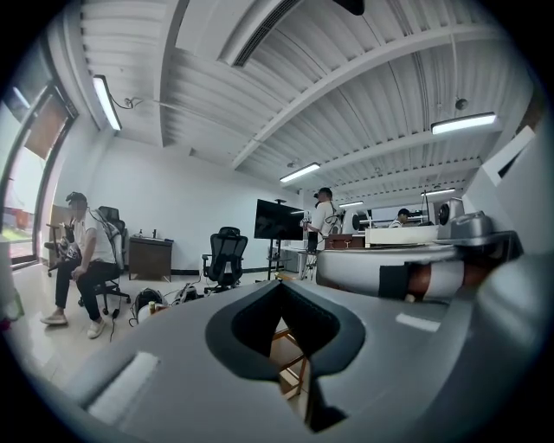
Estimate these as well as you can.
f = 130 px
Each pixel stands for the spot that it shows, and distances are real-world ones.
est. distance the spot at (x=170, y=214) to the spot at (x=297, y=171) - 286 centimeters
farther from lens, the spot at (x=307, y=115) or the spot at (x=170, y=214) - the spot at (x=170, y=214)
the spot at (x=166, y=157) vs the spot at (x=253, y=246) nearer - the spot at (x=166, y=157)
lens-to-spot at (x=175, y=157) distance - 234 centimeters
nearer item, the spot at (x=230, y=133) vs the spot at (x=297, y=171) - the spot at (x=230, y=133)
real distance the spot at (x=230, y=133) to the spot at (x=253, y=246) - 271 centimeters
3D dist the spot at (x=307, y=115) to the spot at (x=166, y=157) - 297 centimeters
